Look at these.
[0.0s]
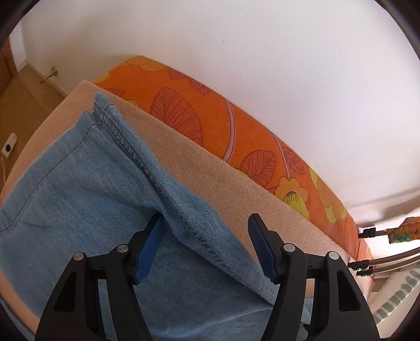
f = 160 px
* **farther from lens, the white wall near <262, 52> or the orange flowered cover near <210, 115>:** orange flowered cover
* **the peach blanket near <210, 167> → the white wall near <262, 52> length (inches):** 5.1
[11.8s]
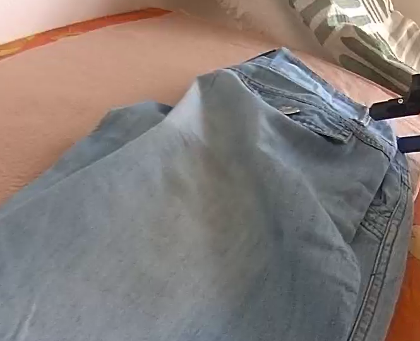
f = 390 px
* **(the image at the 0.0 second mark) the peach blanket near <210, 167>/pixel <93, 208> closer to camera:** pixel <93, 208>
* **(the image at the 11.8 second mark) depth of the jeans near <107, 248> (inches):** 8.2
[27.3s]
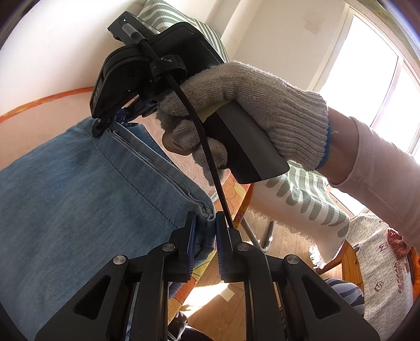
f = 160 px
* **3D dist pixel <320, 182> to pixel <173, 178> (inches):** 24.8
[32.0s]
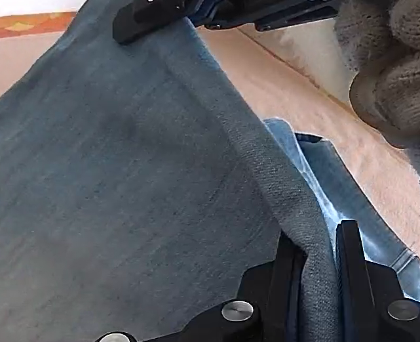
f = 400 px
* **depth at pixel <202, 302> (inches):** 5.1
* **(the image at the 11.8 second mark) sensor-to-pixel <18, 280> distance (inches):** 7.2
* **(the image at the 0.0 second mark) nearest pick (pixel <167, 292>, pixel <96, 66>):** pixel <167, 292>
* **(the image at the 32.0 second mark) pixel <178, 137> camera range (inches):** 5.7
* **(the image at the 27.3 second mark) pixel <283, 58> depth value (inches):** 30.3
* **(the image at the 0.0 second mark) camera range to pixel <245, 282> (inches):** 4.1
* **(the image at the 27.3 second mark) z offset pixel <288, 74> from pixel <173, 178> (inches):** 26.1
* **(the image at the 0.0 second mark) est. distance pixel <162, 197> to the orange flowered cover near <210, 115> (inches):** 4.2
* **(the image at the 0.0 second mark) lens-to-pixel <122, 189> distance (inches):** 4.2
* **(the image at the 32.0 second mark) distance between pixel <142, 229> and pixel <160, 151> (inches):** 1.1
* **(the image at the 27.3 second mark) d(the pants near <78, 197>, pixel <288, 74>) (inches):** 45.8
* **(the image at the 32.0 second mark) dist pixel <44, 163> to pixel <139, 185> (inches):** 2.0
